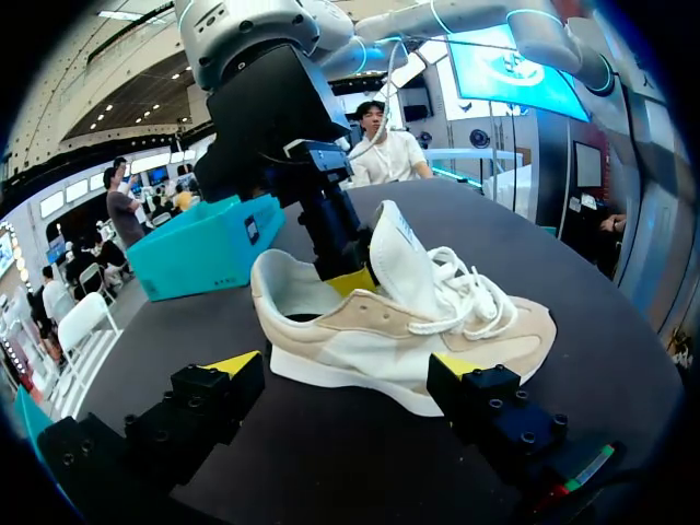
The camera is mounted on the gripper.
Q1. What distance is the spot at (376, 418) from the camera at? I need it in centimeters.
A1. Roughly 16.7 cm from the viewpoint.

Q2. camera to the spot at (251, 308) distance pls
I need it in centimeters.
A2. About 33.3 cm.

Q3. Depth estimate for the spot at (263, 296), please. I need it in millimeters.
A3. 181 mm or so.

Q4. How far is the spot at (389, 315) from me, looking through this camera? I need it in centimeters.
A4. It's roughly 13.5 cm from the lens.

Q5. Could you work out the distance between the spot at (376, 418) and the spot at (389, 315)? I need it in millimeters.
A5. Close to 105 mm.

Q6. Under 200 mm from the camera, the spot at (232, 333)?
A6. No

